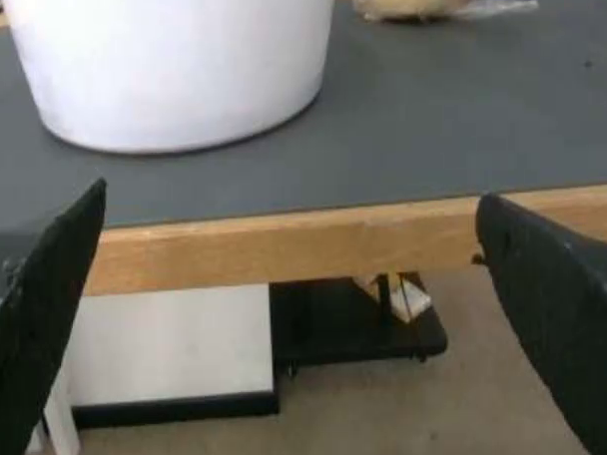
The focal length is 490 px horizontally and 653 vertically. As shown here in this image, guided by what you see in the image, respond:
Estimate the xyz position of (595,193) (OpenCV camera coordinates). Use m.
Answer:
(0.141, -0.013, 0.249)

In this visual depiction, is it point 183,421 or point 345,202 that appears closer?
point 345,202

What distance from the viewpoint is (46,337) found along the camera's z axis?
104mm

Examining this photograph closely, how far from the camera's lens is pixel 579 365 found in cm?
9.8

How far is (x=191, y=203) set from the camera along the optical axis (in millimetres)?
242

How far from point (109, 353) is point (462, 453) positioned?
0.807 metres

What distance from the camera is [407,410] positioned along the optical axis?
1178mm

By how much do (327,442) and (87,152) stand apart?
942mm

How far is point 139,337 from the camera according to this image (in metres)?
1.082

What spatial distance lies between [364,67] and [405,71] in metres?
0.031

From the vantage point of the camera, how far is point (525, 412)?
1.181 metres

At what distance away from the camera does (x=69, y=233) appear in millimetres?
114

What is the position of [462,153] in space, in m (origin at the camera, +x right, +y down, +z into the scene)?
(0.086, -0.031, 0.275)

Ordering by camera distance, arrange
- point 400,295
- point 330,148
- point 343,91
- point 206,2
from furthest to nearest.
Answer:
point 400,295 > point 343,91 > point 330,148 > point 206,2

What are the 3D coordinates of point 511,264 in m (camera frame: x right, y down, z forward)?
(0.048, 0.006, 0.119)

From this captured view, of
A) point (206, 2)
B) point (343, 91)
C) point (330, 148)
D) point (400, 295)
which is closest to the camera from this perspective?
point (206, 2)

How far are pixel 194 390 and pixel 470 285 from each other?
86.0cm

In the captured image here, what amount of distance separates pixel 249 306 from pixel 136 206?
0.860 m

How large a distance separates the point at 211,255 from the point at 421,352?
1082 millimetres

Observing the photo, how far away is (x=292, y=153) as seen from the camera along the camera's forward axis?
0.904ft

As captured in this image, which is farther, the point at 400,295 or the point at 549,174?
the point at 400,295

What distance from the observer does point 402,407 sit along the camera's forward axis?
1182 mm
